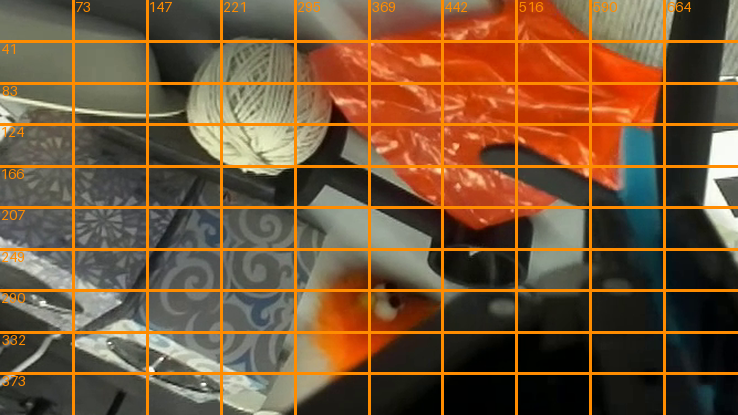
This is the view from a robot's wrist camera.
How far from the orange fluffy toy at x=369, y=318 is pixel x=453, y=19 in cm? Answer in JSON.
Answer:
{"value_cm": 32.9}
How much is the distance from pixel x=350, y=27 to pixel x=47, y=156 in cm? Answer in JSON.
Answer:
{"value_cm": 22.0}
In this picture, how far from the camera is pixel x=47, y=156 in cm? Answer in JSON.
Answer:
{"value_cm": 54.6}
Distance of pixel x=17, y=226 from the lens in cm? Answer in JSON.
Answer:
{"value_cm": 52.6}
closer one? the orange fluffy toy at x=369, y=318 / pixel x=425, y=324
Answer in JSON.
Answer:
{"value": "pixel x=425, y=324"}
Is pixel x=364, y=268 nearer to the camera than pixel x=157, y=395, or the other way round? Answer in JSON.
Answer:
{"value": "pixel x=364, y=268"}
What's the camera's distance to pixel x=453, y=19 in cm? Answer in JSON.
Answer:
{"value_cm": 42.1}
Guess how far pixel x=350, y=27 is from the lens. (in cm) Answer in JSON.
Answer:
{"value_cm": 45.8}
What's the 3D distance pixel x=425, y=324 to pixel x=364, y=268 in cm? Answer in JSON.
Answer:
{"value_cm": 58.1}
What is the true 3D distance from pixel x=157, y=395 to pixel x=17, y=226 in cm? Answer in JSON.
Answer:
{"value_cm": 409.3}
